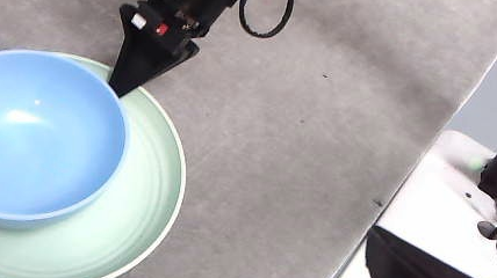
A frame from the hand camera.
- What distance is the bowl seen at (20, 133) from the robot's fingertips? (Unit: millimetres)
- 335 millimetres
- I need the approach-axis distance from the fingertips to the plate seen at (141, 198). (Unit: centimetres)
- 27.4 centimetres
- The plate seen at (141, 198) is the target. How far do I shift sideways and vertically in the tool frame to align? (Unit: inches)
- Left: 1.1 inches, down: 5.6 inches
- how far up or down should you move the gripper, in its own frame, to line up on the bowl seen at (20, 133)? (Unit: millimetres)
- Down: 93 millimetres
